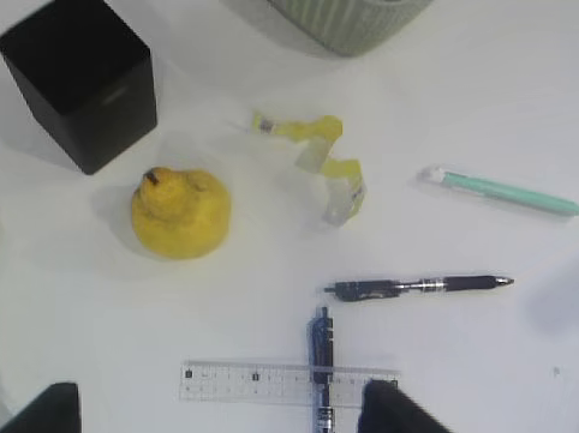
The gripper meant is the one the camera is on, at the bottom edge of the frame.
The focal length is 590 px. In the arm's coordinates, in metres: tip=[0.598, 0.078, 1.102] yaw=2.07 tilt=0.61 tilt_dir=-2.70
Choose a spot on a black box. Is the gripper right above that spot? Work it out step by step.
Black box: pixel (79, 65)
Spot straight below the gripper: (195, 416)
Offset right in the picture ≈ -0.079 m
Offset up in the picture ≈ 0.221 m
Picture right, in the arm's axes = (cos(yaw), sin(yaw)) = (cos(2.07), sin(2.07)) = (-0.479, 0.878)
Picture up, in the arm's axes = (-sin(yaw), cos(yaw)) = (-0.878, -0.479)
Move = offset right × picture right + offset up × picture up = -0.079 × (-0.479, 0.878) + 0.221 × (-0.878, -0.479) = (-0.156, -0.175) m
Target = tip + move = (0.598, 0.078) + (-0.156, -0.175) = (0.442, -0.097) m
Distance to move = √((-0.156)² + (-0.175)²) = 0.234 m
Lined up (within 0.02 m)? 0.234 ≥ 0.02, so no
